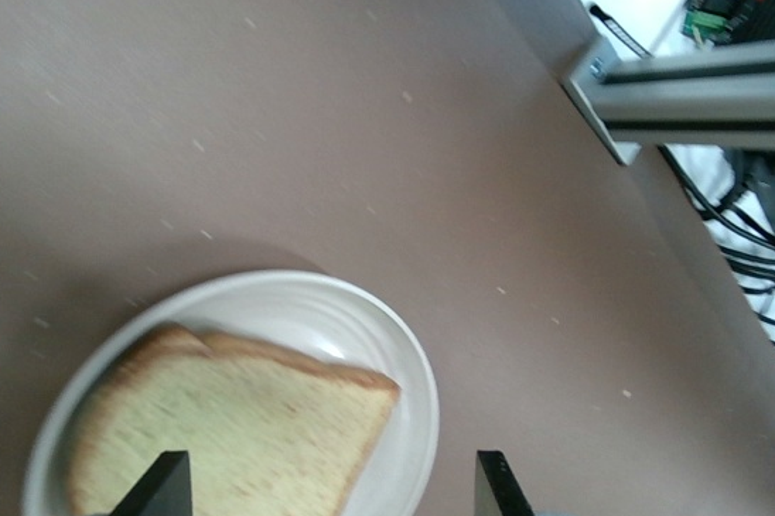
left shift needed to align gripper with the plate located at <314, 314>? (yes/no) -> yes
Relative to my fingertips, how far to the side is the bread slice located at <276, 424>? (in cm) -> left 3.5 centimeters
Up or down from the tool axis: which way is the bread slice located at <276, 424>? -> down
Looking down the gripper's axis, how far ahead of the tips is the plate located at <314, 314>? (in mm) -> 116 millimeters
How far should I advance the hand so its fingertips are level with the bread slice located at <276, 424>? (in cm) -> 10.1 centimeters
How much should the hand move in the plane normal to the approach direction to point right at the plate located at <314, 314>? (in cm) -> left 1.7 centimeters and up 2.5 centimeters
